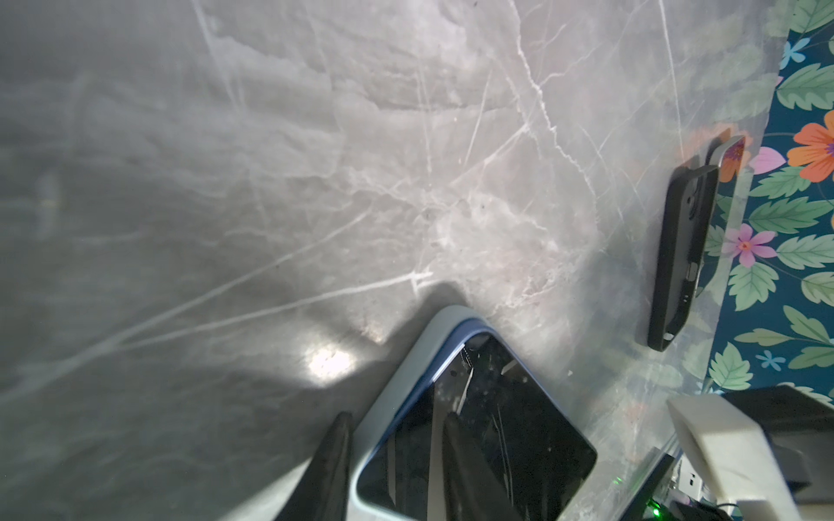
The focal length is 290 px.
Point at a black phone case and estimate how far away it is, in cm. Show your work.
Location: (690, 194)
Edge pixels: (661, 351), (696, 169)
Size in the image = √((696 − 661)² + (351 − 169)²) = 185 px
Real size ≈ 15.5 cm
Depth = focal length × real size / size in the image = 290 × 15.5 / 185 = 24.3 cm
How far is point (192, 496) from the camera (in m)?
0.08
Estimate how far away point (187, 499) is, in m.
0.08
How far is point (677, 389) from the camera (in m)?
0.38
